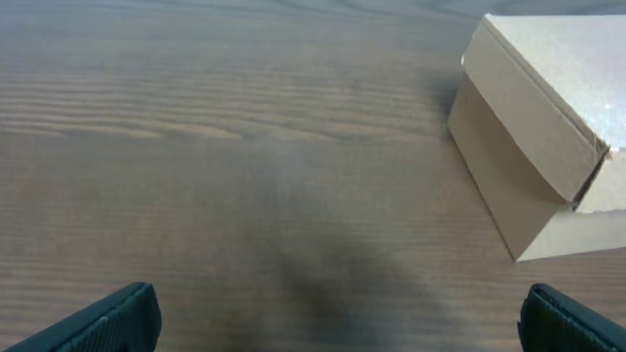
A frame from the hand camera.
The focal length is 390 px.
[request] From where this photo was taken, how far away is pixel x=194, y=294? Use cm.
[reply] 23.5 centimeters.
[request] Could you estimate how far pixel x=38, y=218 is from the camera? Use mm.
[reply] 268 millimeters.
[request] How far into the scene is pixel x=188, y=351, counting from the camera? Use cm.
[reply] 21.5 centimeters.
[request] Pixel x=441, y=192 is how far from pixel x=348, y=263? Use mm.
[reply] 92 millimeters.
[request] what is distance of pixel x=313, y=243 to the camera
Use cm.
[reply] 25.7 centimeters.
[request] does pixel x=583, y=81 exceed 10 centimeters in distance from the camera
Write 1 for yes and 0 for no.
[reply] 1
